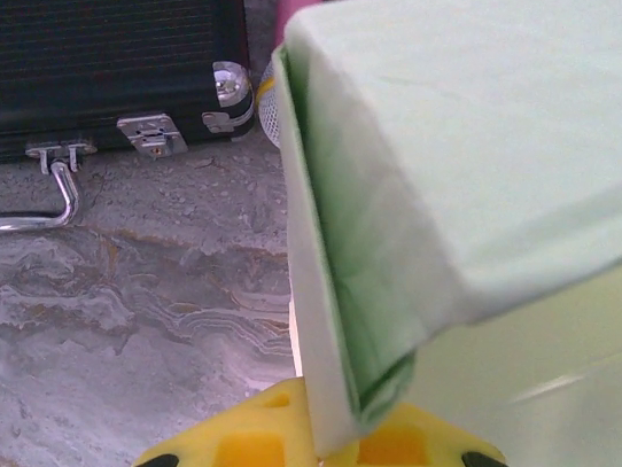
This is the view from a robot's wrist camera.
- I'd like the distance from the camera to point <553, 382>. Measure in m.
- 0.135m
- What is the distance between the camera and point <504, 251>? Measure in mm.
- 45mm
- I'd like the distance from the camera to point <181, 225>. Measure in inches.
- 10.2in
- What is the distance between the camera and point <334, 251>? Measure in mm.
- 63mm
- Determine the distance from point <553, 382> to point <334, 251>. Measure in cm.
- 11.0cm
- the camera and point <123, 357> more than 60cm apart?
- no
